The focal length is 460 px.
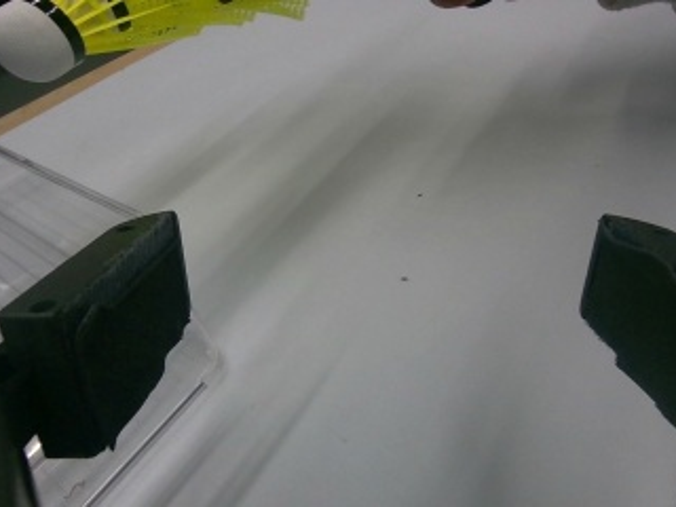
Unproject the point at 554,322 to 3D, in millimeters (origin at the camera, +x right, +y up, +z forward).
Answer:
(89, -28, 184)

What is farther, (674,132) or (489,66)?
(489,66)

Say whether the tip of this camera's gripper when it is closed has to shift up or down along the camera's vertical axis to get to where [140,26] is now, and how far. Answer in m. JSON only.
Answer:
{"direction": "up", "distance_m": 0.091}

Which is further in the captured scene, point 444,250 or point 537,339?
point 444,250

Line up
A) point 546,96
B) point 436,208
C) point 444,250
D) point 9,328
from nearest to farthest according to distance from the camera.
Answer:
point 9,328, point 444,250, point 436,208, point 546,96

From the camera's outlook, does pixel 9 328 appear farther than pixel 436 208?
No

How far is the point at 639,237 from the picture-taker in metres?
0.079

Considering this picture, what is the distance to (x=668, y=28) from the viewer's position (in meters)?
0.356

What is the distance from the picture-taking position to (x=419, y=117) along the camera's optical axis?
0.316 meters

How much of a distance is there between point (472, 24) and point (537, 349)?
35.3 centimetres

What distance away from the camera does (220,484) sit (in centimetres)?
16.1

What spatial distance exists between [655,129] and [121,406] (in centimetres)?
30.9

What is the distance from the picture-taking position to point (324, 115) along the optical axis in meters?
0.338

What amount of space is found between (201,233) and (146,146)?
12.5 cm

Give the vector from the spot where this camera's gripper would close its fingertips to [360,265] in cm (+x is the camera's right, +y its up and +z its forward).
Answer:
(0.2, -1.0, 11.8)

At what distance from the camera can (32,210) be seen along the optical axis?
1.006 ft

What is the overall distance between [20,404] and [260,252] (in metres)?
0.180

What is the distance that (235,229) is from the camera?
0.260 metres

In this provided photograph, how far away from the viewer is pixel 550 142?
0.271m

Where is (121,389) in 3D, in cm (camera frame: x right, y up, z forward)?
(-3.5, -2.2, 7.5)

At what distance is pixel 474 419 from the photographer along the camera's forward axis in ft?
0.530

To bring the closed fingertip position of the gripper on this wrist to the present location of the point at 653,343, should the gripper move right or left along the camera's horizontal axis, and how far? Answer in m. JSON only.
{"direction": "right", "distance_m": 0.045}

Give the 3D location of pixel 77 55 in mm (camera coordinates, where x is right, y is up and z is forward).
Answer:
(-102, 77, 182)

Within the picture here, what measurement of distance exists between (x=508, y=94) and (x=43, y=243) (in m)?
0.317

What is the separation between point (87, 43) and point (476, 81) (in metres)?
0.260

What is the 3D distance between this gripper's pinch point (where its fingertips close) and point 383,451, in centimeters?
9.1

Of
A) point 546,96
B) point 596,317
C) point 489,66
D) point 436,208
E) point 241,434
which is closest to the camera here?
point 596,317
